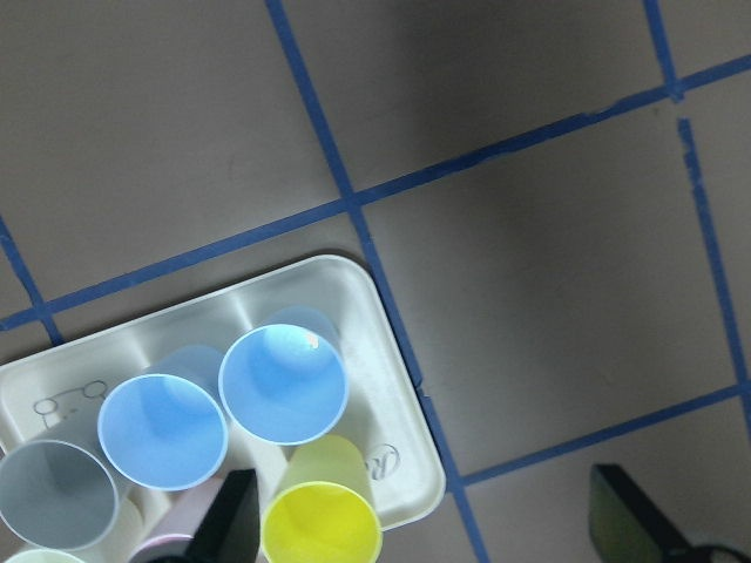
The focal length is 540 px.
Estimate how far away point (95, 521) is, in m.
0.34
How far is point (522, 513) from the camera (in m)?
0.44
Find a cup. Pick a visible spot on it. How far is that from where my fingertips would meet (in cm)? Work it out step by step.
Where the fingertips would meet: at (420, 478), depth ≈ 16.0 cm
Cup: at (283, 378), depth ≈ 39.6 cm
Ahead = object depth - fingertip depth = 39.6 - 16.0 = 23.6 cm
Right of the fingertips ≈ -8.2 cm
Down from the fingertips ≈ 1.1 cm
Straight-line distance = √(ahead² + right² + down²) = √(23.6² + (-8.2)² + 1.1²) = 25.0 cm
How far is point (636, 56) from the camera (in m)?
0.37
